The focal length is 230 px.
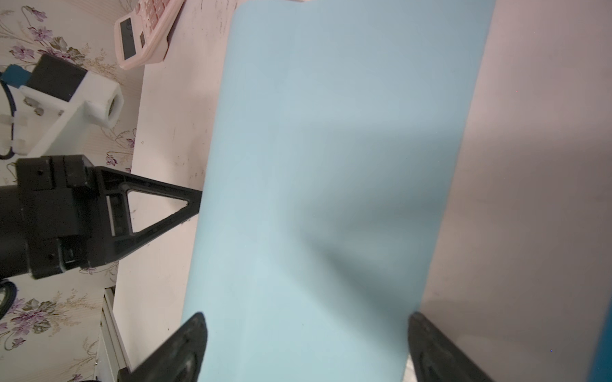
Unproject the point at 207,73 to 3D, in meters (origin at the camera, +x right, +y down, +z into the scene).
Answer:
(-0.104, -0.116, 0.243)

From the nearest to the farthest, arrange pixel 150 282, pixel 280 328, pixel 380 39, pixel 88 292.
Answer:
pixel 380 39 → pixel 280 328 → pixel 150 282 → pixel 88 292

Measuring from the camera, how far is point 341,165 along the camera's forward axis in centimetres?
12.3

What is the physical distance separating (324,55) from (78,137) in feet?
0.609

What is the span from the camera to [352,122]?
121mm

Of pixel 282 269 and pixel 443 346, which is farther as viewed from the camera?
pixel 282 269

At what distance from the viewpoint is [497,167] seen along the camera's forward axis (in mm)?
86

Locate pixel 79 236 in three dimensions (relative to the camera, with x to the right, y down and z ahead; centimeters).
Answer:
(-13.6, 2.5, 13.6)

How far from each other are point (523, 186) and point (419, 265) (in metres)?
0.046

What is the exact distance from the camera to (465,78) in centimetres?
9.4

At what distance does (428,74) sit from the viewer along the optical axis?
10.2cm

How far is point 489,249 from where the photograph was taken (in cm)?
8.6

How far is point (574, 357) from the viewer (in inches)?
2.82

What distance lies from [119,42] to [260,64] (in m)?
0.325

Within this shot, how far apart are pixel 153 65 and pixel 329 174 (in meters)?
0.406

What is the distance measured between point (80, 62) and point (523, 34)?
0.612 metres

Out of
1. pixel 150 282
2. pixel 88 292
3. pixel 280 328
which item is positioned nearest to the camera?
pixel 280 328

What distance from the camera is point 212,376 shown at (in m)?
0.176

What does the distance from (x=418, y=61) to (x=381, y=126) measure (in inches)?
1.18

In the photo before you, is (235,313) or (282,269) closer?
(282,269)

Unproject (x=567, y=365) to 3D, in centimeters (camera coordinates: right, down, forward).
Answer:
(8.2, 5.1, 7.2)

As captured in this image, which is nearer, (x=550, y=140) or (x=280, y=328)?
(x=550, y=140)

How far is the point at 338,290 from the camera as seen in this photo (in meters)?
0.122
